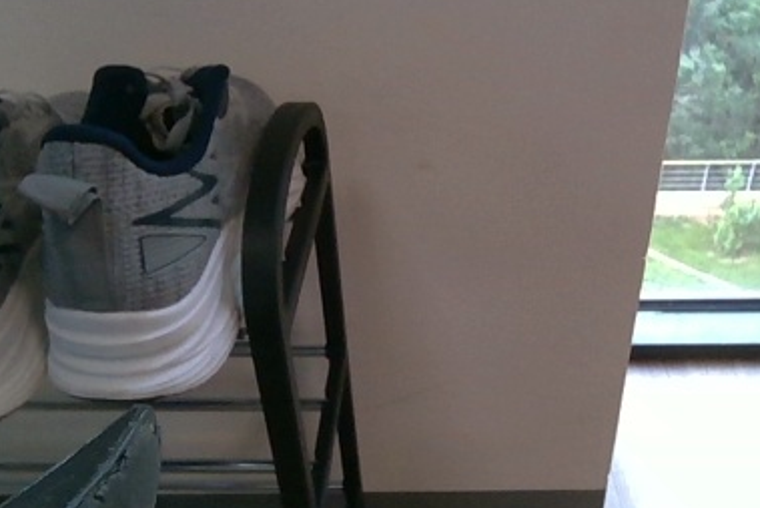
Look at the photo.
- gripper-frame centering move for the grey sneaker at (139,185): 0.122 m to the left; 0.063 m down
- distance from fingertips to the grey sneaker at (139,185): 0.250 m
